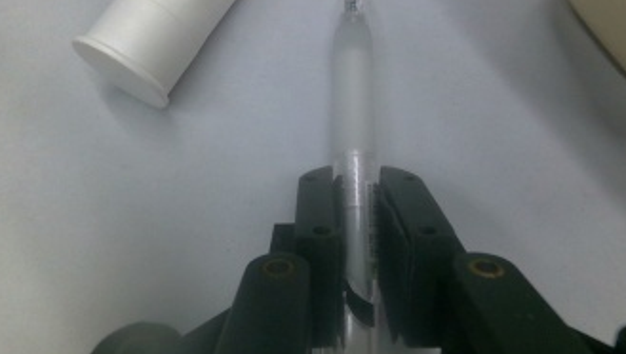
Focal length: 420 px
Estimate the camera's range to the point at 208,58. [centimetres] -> approx. 12.5 centimetres
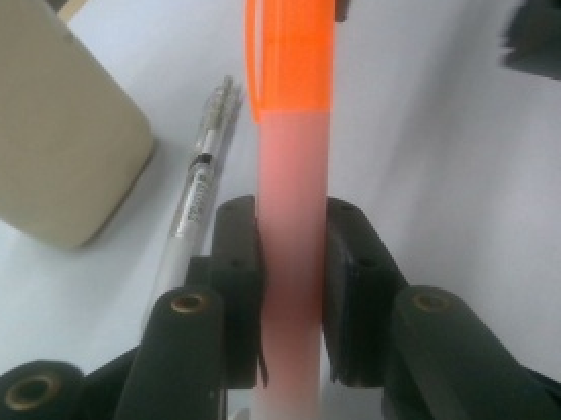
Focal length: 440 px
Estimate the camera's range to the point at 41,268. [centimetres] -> approx. 21.7 centimetres
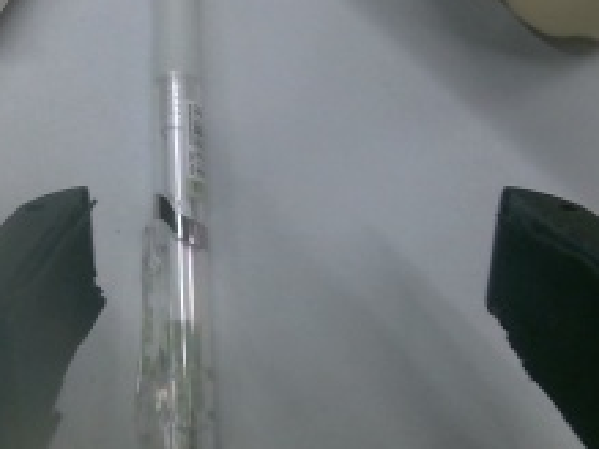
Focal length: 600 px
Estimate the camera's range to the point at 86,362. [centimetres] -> approx. 12.7 centimetres
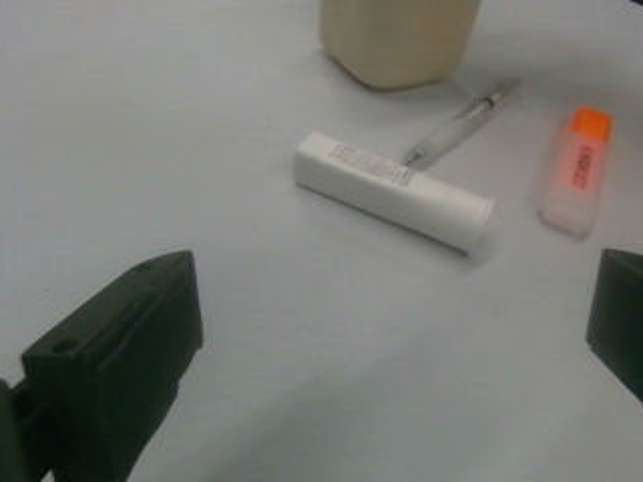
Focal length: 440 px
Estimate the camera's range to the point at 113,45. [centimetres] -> approx. 28.1 centimetres
